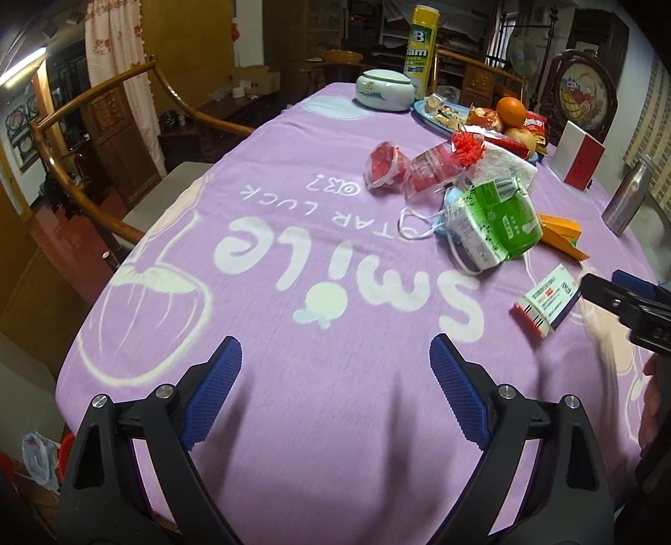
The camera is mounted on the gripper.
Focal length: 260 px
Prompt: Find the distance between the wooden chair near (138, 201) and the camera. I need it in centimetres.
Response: 69.3 centimetres

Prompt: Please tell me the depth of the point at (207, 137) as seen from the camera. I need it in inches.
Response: 31.2 inches

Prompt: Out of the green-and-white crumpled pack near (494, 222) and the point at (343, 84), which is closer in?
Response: the green-and-white crumpled pack near (494, 222)

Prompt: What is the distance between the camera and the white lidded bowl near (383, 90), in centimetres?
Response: 44.5 centimetres

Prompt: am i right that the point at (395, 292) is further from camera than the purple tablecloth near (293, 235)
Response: no

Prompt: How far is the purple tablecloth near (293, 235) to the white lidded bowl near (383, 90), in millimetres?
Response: 428 millimetres

